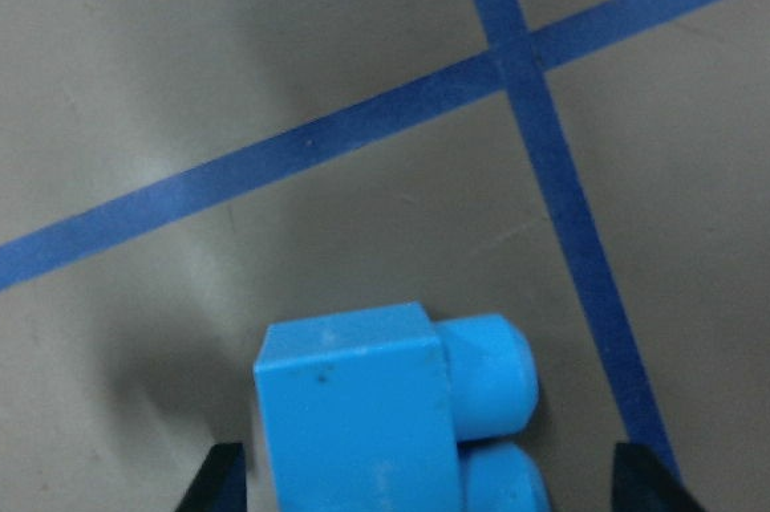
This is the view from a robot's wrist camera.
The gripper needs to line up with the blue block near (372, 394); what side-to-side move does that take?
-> left: 15 millimeters
